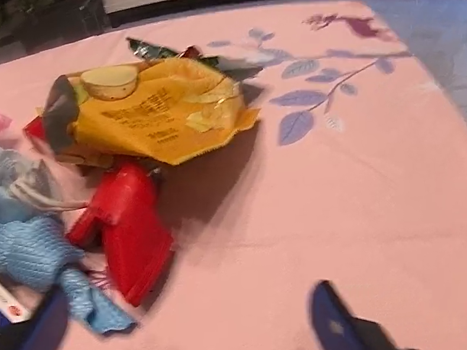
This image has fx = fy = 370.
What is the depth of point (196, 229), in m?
0.218
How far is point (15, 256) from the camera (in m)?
0.189
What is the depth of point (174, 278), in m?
0.198
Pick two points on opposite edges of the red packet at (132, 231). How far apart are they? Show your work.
Real size ≈ 5.8 cm
Opposite edges: (95, 191), (166, 267)
Size in the image = √((166 - 95)² + (267 - 191)²) = 104 px
